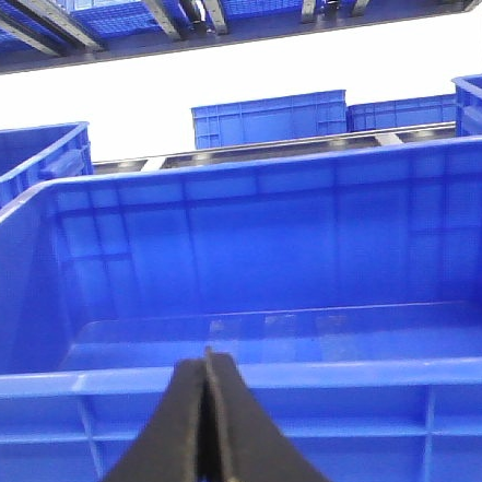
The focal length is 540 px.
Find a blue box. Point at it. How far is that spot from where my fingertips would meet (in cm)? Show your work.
Where the fingertips would meet: at (208, 397), depth ≈ 11.7 cm
Blue box: at (315, 114), depth ≈ 148.1 cm
Forward = object depth − fingertip depth = 148.1 − 11.7 = 136.4 cm
Right of the fingertips ≈ 32.8 cm
Down from the fingertips ≈ -40.4 cm
Straight-line distance = √(forward² + right² + down²) = √(136.4² + 32.8² + (-40.4)²) = 146.0 cm
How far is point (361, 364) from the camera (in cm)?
21.0
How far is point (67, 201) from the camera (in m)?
0.526
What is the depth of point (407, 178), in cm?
47.9
